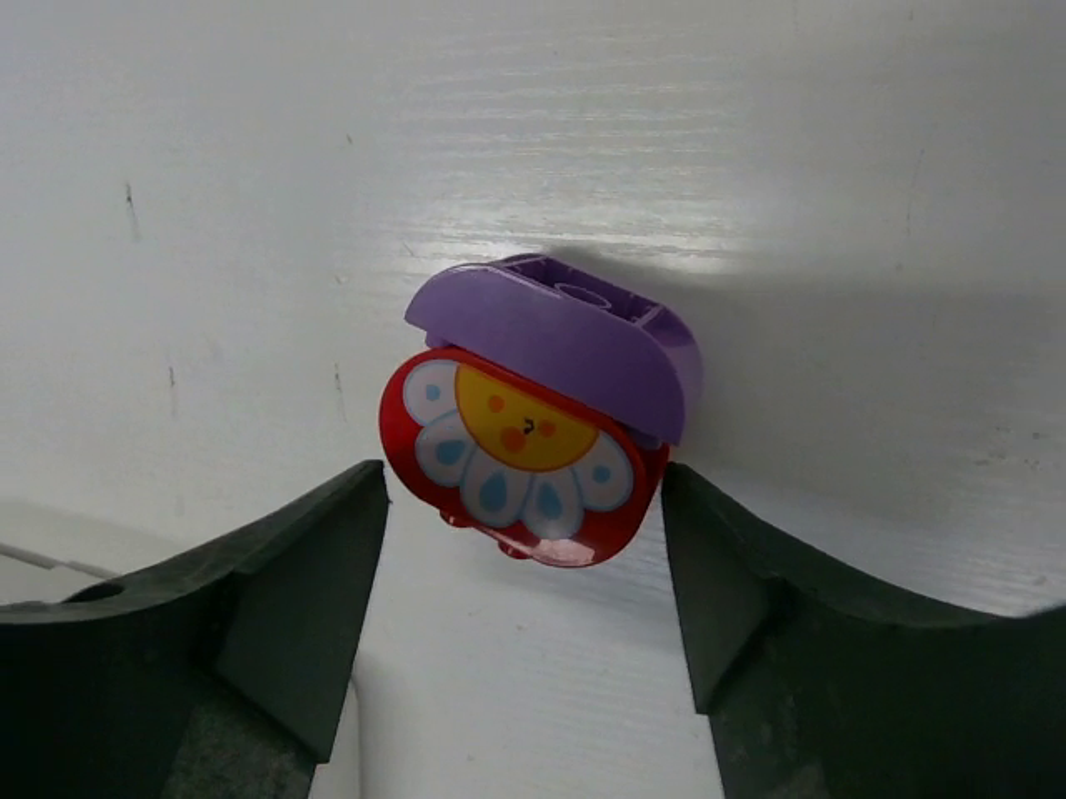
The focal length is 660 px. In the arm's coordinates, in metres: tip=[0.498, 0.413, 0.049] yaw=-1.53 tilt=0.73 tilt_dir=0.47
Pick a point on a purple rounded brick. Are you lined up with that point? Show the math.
Purple rounded brick: at (558, 333)
Spot straight below the gripper: (521, 478)
Offset right in the image ≈ 0.014 m
Offset up in the image ≈ 0.035 m
Image right, in the arm's axes = (cos(yaw), sin(yaw)) = (cos(-1.53), sin(-1.53)) = (0.041, -0.999)
Image up, in the arm's axes = (-sin(yaw), cos(yaw)) = (0.999, 0.041)
Move = offset right * image right + offset up * image up = 0.014 * (0.041, -0.999) + 0.035 * (0.999, 0.041) = (0.036, -0.013) m
New position = tip + move = (0.498, 0.413) + (0.036, -0.013) = (0.534, 0.400) m
Length of the move = sqrt(0.036^2 + (-0.013)^2) = 0.038 m
Lined up (within 0.02 m)? 0.038 >= 0.02, so no
